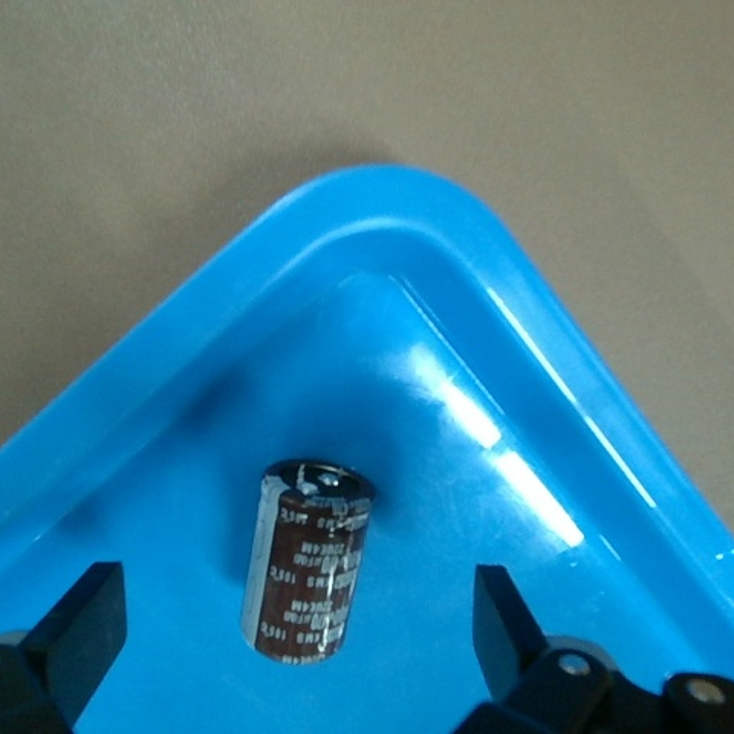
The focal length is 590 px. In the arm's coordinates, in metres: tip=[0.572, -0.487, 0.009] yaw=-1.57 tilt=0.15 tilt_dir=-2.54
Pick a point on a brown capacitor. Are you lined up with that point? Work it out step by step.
Brown capacitor: at (309, 568)
Spot straight below the gripper: (299, 597)
Error right in the picture ≈ 0.003 m
Error up in the picture ≈ 0.018 m
Picture right, in the arm's axes = (cos(yaw), sin(yaw)) = (cos(-1.57), sin(-1.57)) = (0.001, -1.000)
Picture up, in the arm's axes = (-sin(yaw), cos(yaw)) = (1.000, 0.001)
Move = error right × picture right + error up × picture up = 0.003 × (0.001, -1.000) + 0.018 × (1.000, 0.001) = (0.018, -0.003) m
Goal = tip + move = (0.572, -0.487) + (0.018, -0.003) = (0.590, -0.490) m
Distance to move = √(0.018² + (-0.003)²) = 0.018 m
Lined up (within 0.02 m)? 0.018 < 0.02, so yes
